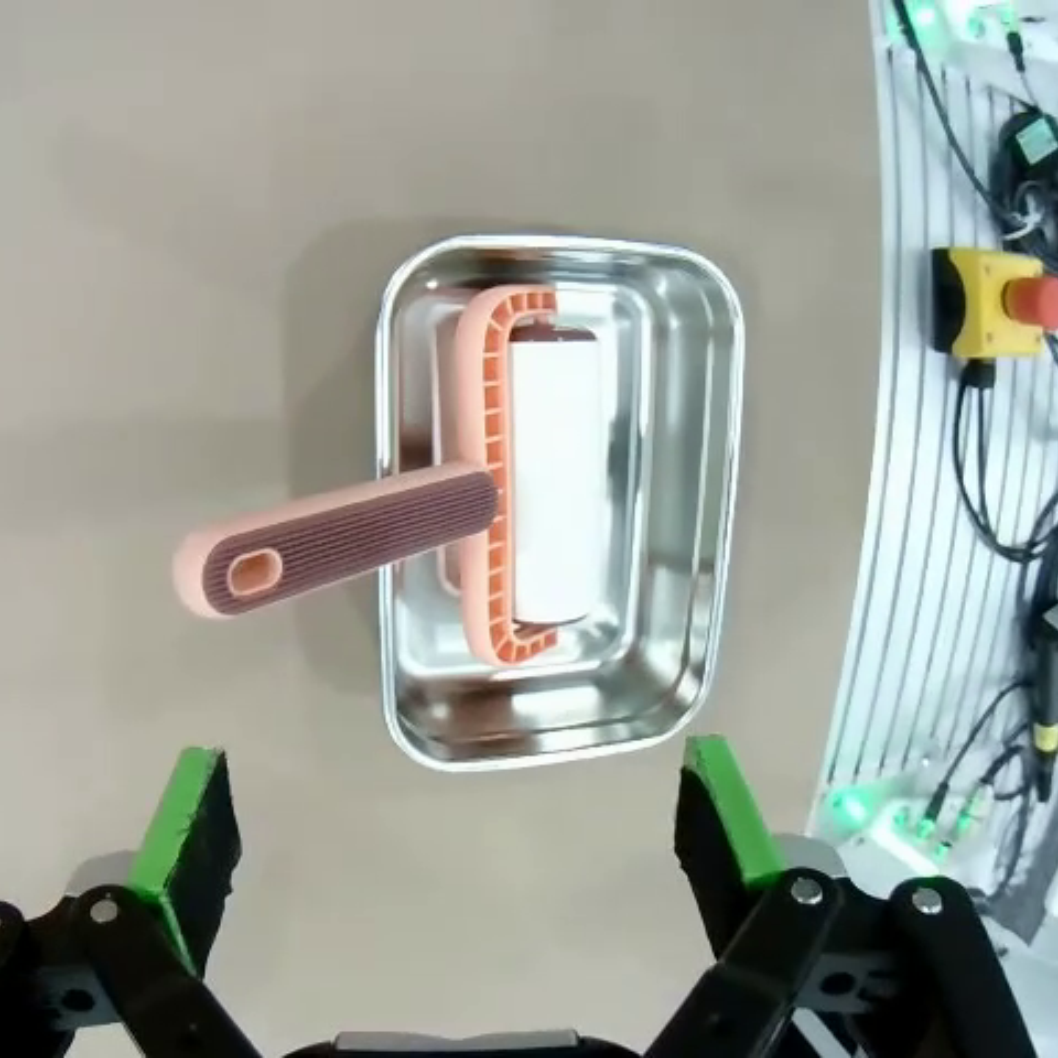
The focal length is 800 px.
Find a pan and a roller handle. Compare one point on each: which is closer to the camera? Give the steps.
Pan: at (710, 441), depth ≈ 28.1 cm
Roller handle: at (338, 541), depth ≈ 21.4 cm
Compare the depths: 21.4 < 28.1
Closer to the camera: roller handle
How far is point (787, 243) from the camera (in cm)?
31.4
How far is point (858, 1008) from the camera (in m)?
0.092
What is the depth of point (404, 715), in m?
0.288
